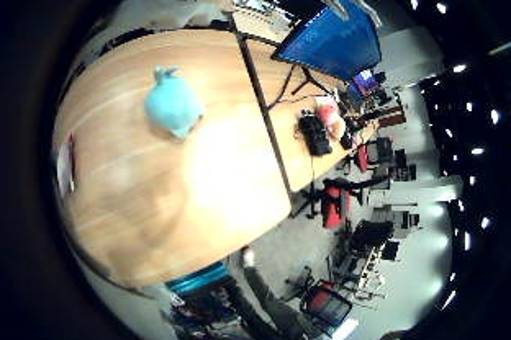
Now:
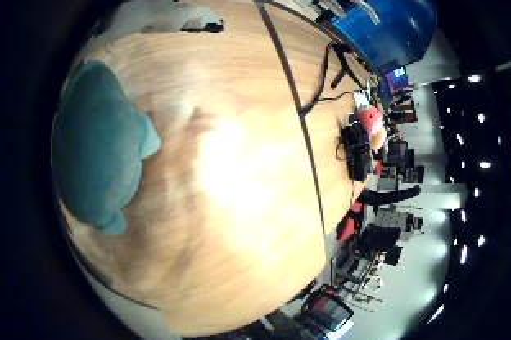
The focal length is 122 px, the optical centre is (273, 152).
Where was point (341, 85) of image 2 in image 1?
[302, 92]
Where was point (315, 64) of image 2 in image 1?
[277, 80]
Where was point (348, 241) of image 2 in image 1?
[342, 238]
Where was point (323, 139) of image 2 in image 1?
[282, 125]
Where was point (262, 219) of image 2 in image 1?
[240, 152]
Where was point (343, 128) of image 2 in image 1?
[300, 118]
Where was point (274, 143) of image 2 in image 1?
[246, 119]
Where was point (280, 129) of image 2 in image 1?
[249, 114]
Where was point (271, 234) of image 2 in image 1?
[244, 161]
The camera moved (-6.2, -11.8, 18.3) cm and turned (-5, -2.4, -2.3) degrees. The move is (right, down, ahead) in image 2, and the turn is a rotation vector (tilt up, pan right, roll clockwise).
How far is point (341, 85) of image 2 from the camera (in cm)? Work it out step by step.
Same point in image 1: (302, 92)
Lens distortion: too large to triangulate
Depth ≈ 38.9 cm
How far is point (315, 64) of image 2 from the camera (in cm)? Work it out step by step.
Same point in image 1: (277, 80)
Lens distortion: too large to triangulate
Depth ≈ 30.2 cm
